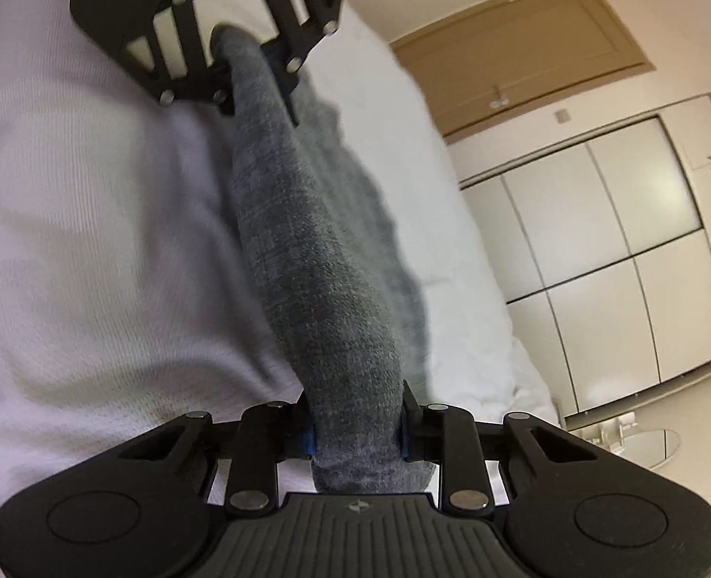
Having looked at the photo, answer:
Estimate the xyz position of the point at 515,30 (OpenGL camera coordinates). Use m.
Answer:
(1.203, 2.015, -2.154)

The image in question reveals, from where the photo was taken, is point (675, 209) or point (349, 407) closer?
point (349, 407)

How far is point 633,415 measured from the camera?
197.8cm

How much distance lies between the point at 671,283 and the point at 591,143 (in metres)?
1.144

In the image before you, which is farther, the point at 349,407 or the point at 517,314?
the point at 517,314

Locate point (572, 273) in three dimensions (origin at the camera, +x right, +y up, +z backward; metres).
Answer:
(1.509, 0.131, -2.279)

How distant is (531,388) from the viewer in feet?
3.056

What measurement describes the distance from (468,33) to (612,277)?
212.9 centimetres

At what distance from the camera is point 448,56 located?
2419mm

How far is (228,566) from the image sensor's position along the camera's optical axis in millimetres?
38

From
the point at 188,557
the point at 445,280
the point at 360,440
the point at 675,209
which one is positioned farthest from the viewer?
the point at 675,209

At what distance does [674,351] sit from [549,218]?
4.555ft

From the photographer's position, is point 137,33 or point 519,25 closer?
point 137,33

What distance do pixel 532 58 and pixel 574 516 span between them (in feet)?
9.881

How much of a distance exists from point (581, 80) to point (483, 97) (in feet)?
2.547

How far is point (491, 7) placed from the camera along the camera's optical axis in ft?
7.222

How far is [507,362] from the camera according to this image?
82.7cm

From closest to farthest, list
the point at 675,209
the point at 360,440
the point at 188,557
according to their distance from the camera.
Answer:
the point at 188,557 → the point at 360,440 → the point at 675,209

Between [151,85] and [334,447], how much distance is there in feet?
0.616

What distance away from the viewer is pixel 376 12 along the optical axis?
7.230 ft

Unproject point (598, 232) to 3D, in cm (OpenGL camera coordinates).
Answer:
(168.2, 42.0, -216.6)

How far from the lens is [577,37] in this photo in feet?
6.392

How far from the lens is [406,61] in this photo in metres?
2.571
